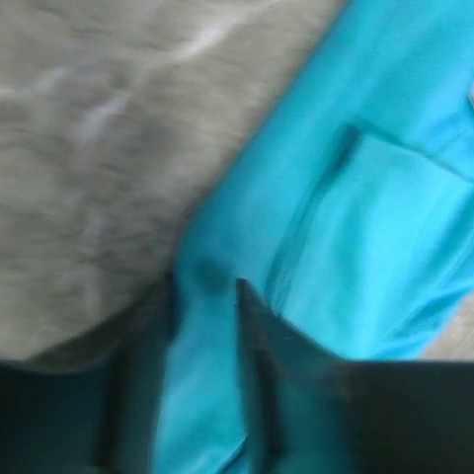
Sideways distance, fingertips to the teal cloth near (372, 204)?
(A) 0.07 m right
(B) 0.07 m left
A
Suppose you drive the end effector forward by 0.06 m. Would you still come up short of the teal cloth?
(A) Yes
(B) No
B
